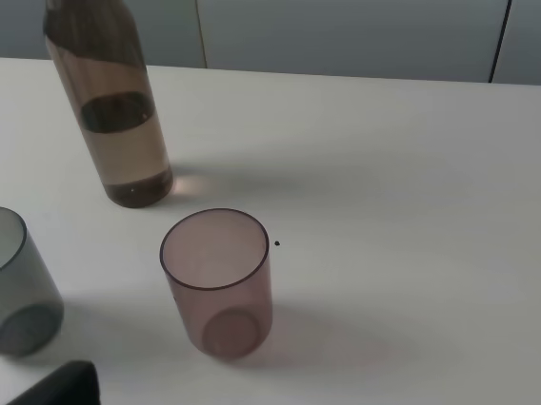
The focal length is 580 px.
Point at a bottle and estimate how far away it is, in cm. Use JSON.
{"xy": [93, 47], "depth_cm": 41.6}
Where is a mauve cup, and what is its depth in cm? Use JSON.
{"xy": [214, 252], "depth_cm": 39.7}
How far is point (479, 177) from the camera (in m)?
0.561
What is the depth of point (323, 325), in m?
0.430
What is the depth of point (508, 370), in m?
0.407
